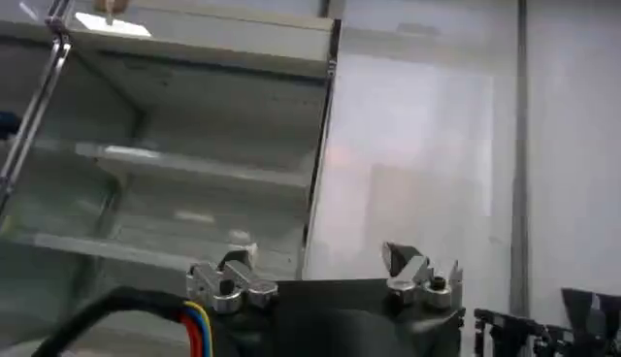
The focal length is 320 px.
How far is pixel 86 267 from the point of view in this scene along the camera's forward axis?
4.516 ft

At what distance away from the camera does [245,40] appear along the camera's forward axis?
3.550ft

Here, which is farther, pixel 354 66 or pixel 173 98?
pixel 354 66

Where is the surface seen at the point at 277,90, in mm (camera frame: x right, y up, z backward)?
(-145, 373, -1277)

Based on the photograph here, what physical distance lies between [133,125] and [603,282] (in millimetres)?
2522

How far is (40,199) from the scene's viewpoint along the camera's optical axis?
1115 millimetres

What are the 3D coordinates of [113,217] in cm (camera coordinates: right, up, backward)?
(-92.9, -15.2, -147.2)

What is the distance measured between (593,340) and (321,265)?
1.069m

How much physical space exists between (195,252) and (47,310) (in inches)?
22.23

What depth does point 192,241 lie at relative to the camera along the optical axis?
57.41 inches

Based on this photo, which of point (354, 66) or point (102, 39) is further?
point (354, 66)

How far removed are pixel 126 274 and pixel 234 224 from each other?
506 millimetres

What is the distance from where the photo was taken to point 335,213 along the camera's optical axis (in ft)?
5.533

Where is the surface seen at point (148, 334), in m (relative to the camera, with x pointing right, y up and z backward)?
(-0.693, -0.624, -1.333)

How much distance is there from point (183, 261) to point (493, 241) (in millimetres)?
1526

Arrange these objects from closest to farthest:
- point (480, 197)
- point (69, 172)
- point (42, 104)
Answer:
point (42, 104), point (69, 172), point (480, 197)

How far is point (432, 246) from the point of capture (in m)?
1.677

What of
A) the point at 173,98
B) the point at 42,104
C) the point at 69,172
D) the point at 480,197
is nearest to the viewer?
the point at 42,104

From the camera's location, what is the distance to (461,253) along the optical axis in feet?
5.506

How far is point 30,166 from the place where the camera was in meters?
1.059

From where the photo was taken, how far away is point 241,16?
1.097 m

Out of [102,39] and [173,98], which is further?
[173,98]

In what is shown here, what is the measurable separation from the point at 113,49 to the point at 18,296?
3.018ft
